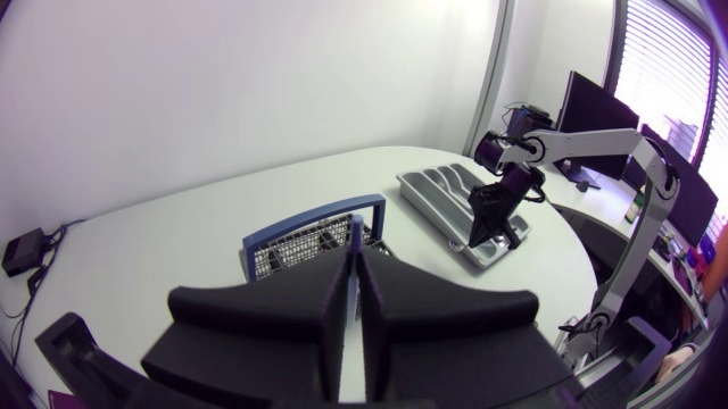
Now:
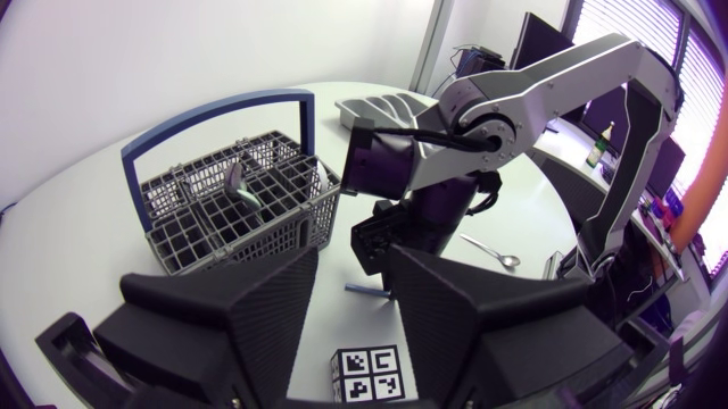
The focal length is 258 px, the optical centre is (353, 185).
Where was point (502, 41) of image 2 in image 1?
[551, 94]
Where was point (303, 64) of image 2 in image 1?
[367, 130]
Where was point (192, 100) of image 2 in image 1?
[267, 159]
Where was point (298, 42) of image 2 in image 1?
[363, 110]
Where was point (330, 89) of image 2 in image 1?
[390, 156]
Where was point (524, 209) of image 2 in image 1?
[553, 276]
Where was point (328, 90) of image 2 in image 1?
[388, 157]
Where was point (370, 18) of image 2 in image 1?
[428, 85]
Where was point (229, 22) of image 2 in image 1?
[302, 92]
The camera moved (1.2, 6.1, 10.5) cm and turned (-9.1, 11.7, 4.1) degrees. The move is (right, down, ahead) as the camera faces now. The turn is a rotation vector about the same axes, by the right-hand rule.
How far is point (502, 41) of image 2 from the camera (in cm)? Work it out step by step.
In image 1: (551, 94)
Lens distortion: too large to triangulate
Depth by eye ~ 163.5 cm
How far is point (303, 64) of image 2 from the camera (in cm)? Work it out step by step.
In image 1: (367, 130)
Lens distortion: too large to triangulate
Depth by eye ~ 80.7 cm
